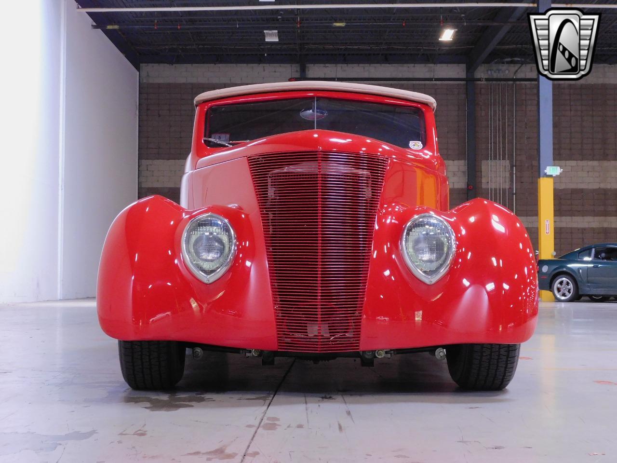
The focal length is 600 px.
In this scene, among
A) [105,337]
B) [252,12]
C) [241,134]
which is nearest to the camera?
[241,134]

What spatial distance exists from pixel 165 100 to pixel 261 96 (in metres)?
14.6

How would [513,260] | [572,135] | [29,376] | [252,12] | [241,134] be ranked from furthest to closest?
[572,135] → [252,12] → [241,134] → [29,376] → [513,260]

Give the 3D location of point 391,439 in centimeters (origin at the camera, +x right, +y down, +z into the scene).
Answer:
(28, 71, 204)

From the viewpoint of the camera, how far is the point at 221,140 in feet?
13.1

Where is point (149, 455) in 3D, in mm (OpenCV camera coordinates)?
(-495, 696, 1863)

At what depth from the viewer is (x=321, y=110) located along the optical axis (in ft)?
12.7

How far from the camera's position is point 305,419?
230 cm

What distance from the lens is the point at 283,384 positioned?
10.0 feet

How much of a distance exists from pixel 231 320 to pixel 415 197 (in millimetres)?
1224

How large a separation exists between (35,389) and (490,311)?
84.6 inches

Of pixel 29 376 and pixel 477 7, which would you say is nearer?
pixel 29 376

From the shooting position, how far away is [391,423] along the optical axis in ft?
7.37

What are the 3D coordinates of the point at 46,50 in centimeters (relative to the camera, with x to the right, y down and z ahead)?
(-520, -359, 1188)

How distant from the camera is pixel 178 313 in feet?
8.68

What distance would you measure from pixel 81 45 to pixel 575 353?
12790 mm

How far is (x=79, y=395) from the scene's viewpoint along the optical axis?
2736 mm

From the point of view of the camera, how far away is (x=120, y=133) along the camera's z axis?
1616cm

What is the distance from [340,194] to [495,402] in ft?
3.77

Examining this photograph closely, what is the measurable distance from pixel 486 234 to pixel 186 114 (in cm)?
1581

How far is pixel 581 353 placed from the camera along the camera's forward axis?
14.1 ft

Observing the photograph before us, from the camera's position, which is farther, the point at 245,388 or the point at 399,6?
the point at 399,6

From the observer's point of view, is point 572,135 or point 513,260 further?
point 572,135
